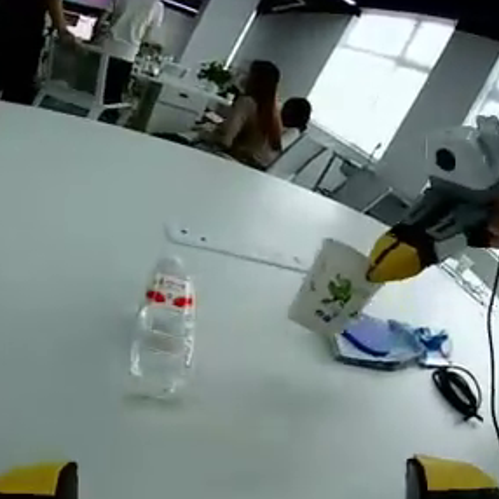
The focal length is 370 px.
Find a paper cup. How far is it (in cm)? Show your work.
Location: (334, 292)
Edge pixels: (316, 331), (357, 252)
Apparent size = sqrt((357 - 316)**2 + (331 - 252)**2) = 89 px
Actual size ~ 8.3 cm
Depth = focal length * actual size / apparent size = 370 * 8.3 / 89 = 34.5 cm
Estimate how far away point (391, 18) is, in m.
3.127
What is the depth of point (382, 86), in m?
3.269
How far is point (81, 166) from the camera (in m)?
0.615
